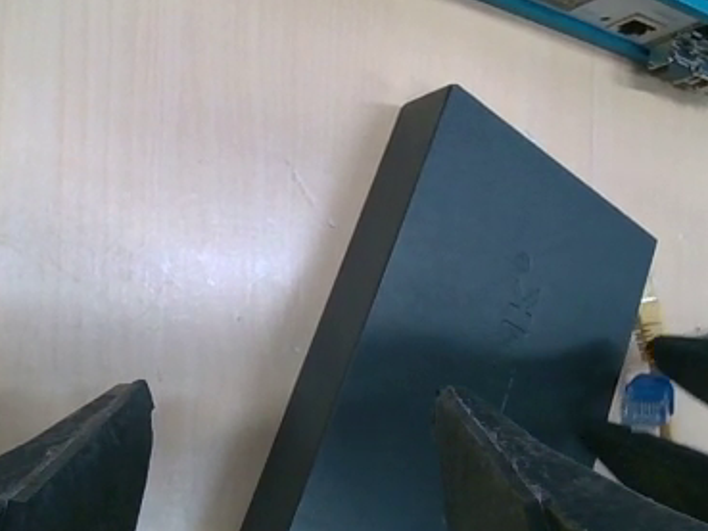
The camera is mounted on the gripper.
How far does the camera sit from the spot at (110, 476)? Roughly is fine.
Answer: 0.12 meters
Order the spot at (543, 98) and the spot at (252, 439) by distance to the camera: which is closest?
Answer: the spot at (252, 439)
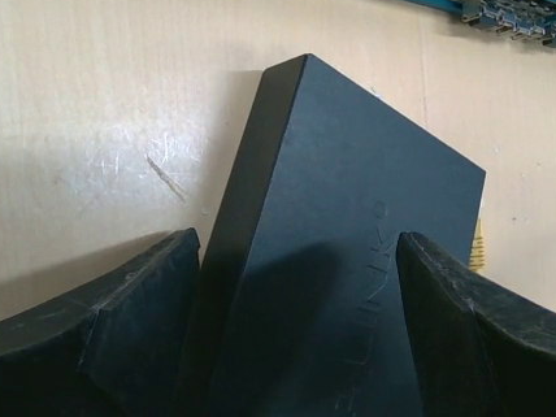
How far does the camera sit from the spot at (316, 273)? Roughly is fine.
Answer: 0.15 meters
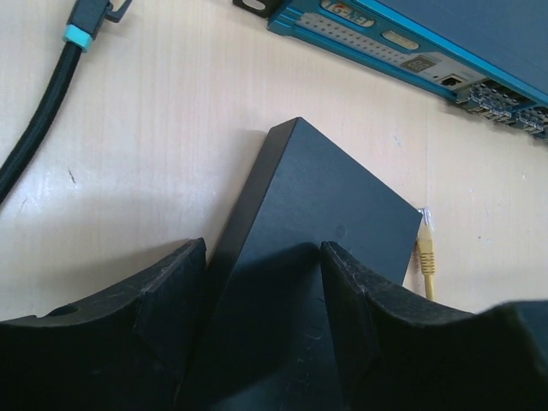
How far does the camera sit from the spot at (240, 139)? Roughly is fine.
Answer: 0.16 meters
